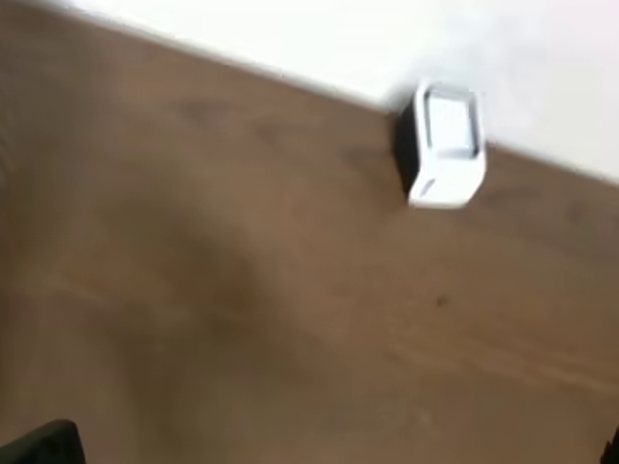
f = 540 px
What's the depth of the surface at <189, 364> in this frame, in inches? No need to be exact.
About 18 inches.
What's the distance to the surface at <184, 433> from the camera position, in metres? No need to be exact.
About 0.43 metres.
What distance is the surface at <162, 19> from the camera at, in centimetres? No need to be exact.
About 65 centimetres.
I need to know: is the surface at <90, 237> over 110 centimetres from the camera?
No.
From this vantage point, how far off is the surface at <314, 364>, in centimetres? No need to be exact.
About 50 centimetres.
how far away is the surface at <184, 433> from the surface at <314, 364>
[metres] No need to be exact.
About 0.13 metres.
